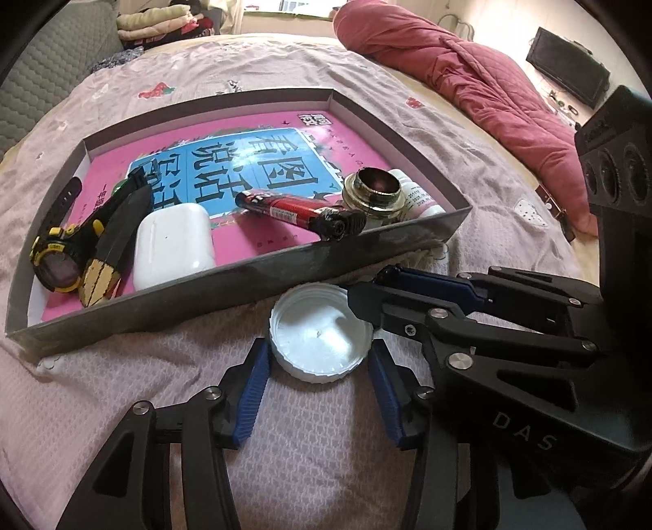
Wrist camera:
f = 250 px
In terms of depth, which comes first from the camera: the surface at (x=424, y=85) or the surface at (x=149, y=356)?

The closer one is the surface at (x=149, y=356).

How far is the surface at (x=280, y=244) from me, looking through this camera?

About 13.9 cm from the camera.

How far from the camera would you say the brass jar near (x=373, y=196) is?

Close to 12.5 cm.

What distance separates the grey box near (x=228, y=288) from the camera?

Depth: 10.3 cm.

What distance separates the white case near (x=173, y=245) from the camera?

I'd say 10.2 cm.

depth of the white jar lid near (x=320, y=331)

It's roughly 11.8 cm from the lens.

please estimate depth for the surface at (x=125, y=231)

Roughly 10.6 cm.

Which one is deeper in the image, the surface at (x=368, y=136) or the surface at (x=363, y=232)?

The surface at (x=368, y=136) is farther.

